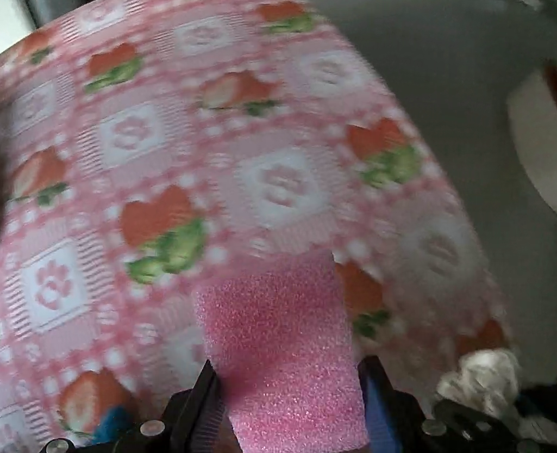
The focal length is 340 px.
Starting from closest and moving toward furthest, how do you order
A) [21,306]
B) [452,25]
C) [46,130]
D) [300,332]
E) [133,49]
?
[300,332], [21,306], [46,130], [133,49], [452,25]

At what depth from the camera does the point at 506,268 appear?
3.203ft

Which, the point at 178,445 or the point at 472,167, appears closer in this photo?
the point at 178,445

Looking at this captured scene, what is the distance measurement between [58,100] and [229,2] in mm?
274

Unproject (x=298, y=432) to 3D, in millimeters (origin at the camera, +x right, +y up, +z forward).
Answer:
(6, -68, 96)

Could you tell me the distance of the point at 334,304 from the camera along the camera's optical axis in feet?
0.315

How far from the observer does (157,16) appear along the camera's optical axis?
1.294 feet

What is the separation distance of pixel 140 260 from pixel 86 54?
325mm

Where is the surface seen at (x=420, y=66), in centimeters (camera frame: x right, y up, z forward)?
(58.8, 71.1, 123.0)

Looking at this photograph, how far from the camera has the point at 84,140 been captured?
32.2 cm

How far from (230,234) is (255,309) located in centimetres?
20.7

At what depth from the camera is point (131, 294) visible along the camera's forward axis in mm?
271

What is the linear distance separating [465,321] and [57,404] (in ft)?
1.350

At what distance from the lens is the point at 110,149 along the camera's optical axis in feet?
1.051

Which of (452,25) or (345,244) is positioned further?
(452,25)

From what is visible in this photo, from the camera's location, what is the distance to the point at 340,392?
95mm

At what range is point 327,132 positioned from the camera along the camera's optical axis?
35.4 cm

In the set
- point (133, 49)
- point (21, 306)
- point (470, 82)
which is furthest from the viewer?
point (470, 82)

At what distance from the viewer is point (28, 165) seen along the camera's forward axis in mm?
305

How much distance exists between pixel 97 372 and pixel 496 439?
30.1cm

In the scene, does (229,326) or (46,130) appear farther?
(46,130)

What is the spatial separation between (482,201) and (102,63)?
1192mm

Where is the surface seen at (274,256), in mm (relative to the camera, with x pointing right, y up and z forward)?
(-3, -27, 299)
